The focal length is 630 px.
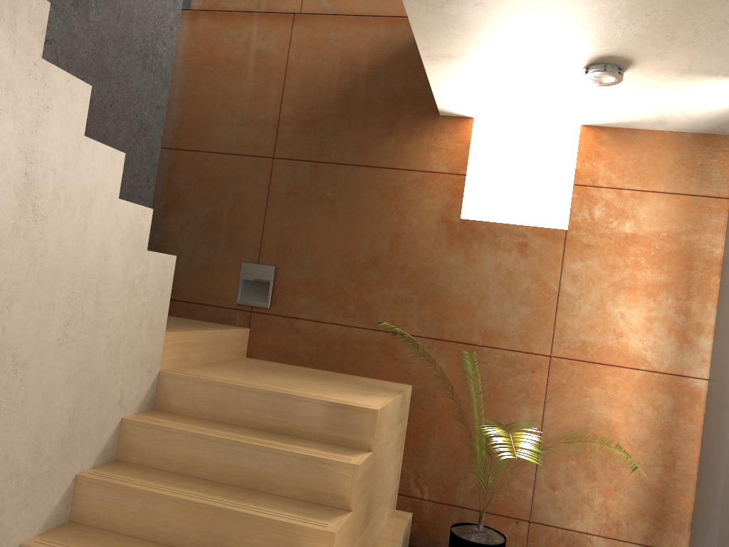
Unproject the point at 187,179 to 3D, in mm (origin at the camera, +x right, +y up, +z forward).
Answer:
(-1145, 606, 4085)

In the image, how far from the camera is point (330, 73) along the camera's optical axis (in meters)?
3.92

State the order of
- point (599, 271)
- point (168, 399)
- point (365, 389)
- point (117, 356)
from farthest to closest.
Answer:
1. point (599, 271)
2. point (365, 389)
3. point (168, 399)
4. point (117, 356)

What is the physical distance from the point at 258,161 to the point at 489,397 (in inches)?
79.2

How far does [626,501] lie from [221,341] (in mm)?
2368

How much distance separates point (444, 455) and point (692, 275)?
1672mm

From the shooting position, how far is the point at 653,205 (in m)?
3.45

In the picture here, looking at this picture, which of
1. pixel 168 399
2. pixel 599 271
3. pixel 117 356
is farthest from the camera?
pixel 599 271

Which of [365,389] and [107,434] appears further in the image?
[365,389]

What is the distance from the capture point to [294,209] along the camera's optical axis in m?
3.91

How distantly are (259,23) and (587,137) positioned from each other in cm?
216

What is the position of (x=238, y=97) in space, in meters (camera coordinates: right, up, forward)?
(-0.80, 1.13, 4.04)

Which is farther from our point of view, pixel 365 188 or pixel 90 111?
pixel 365 188

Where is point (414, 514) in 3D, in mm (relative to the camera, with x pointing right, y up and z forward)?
(288, -1383, 3623)

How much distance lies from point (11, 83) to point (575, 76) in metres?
2.28

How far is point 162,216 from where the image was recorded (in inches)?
162

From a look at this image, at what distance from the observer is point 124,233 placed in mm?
2548

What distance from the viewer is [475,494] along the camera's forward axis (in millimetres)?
3557

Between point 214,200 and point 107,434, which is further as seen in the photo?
point 214,200

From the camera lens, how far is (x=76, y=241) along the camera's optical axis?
7.46ft

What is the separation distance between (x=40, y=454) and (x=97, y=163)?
3.48 ft

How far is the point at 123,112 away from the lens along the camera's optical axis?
147 inches

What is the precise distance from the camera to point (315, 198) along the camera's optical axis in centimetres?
388
